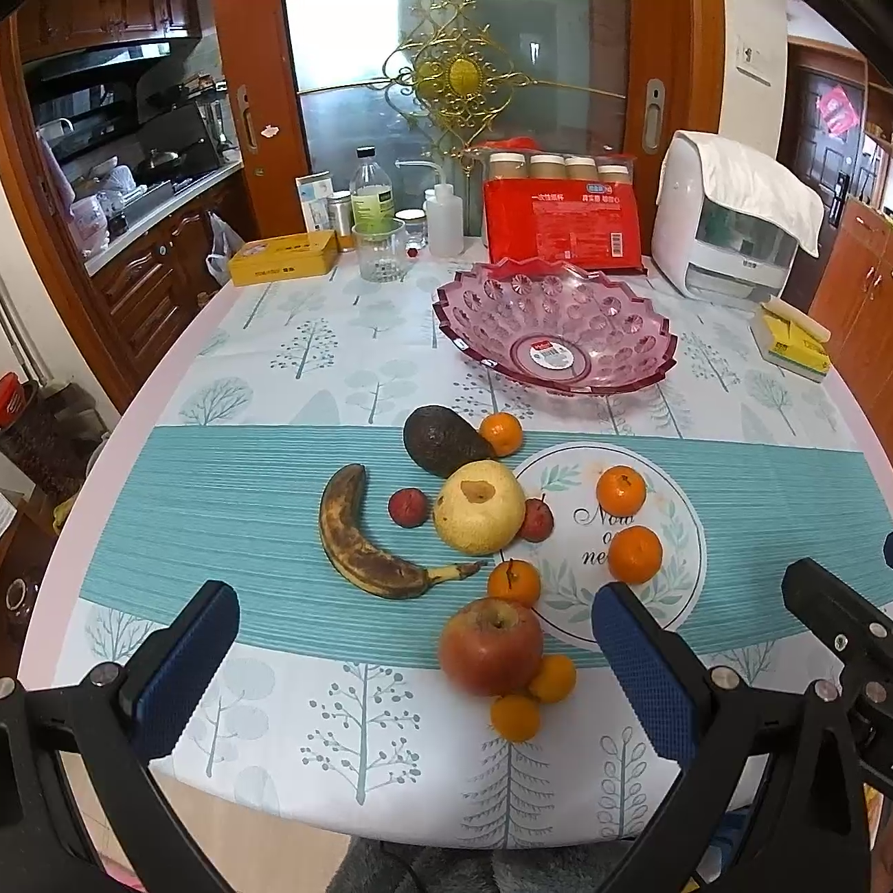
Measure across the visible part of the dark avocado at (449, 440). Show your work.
True span ≈ 5.6 cm
Edges: (421, 469), (468, 422)
Span in pixels = sqrt((468 - 421)^2 + (469 - 422)^2) = 66 px
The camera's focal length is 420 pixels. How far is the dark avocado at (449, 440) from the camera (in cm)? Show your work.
Depth = focal length * true span / span in pixels = 420 * 5.6 / 66 = 35.6 cm
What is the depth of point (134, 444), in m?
0.440
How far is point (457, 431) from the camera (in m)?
0.350
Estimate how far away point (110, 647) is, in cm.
28.6
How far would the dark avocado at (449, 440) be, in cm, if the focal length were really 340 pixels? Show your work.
Depth = focal length * true span / span in pixels = 340 * 5.6 / 66 = 28.8 cm
